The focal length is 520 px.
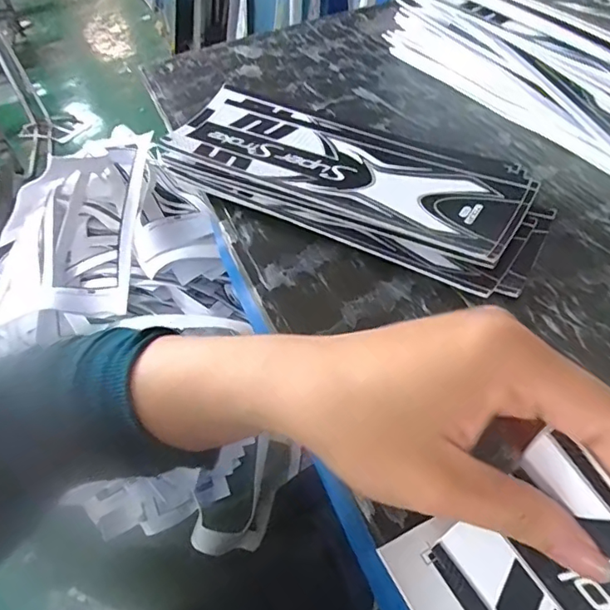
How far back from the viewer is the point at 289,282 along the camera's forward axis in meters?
0.339

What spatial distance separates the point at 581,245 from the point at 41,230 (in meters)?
0.721

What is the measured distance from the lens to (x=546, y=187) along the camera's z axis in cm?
37.5

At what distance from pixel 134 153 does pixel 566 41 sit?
627mm

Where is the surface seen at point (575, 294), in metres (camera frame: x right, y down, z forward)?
(0.161, -0.006, 0.311)

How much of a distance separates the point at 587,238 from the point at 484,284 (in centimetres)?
8.4

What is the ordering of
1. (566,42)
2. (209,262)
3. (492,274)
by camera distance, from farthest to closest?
1. (209,262)
2. (566,42)
3. (492,274)

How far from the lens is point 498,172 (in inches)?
14.24

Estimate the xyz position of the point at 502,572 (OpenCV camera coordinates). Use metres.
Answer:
(0.075, 0.101, 0.198)

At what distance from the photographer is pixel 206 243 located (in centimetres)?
70.3

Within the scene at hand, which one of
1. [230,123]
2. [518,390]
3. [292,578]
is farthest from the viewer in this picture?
[292,578]

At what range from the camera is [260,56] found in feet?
1.865

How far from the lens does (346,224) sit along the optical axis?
1.175ft

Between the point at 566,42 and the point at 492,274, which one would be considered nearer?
the point at 492,274

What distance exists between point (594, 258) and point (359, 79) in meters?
0.293

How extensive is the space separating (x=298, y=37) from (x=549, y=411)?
21.40 inches

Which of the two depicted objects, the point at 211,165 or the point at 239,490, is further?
the point at 239,490

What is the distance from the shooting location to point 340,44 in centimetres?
56.6

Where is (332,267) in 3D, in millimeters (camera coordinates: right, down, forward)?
(18, -25, 344)

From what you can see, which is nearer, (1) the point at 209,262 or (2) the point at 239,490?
(1) the point at 209,262

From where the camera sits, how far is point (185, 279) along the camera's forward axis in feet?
2.310

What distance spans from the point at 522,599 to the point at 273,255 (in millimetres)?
237

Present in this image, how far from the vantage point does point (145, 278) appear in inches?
27.85
